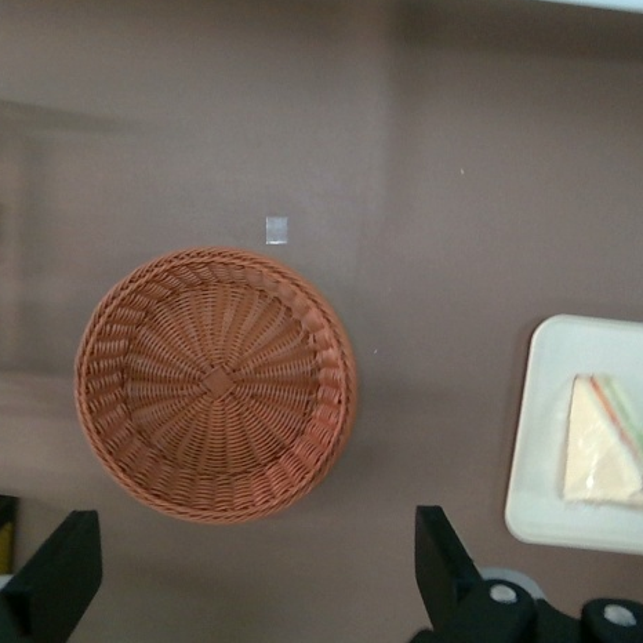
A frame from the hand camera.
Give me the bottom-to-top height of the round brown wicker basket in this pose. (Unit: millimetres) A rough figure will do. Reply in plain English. As it sits, the round brown wicker basket is 59 millimetres tall.
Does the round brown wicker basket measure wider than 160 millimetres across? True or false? True.
